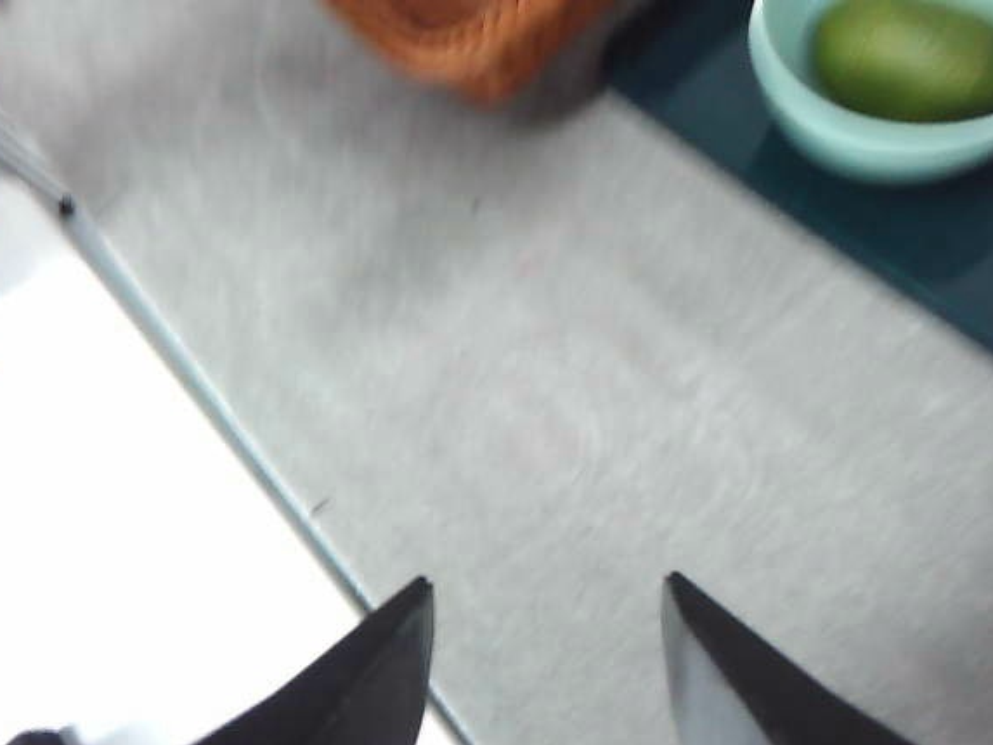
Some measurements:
distance from fingertips to the dark green avocado near (915, 58) ... 10.5 inches
the basket near (470, 35) separation from fingertips ... 10.8 inches
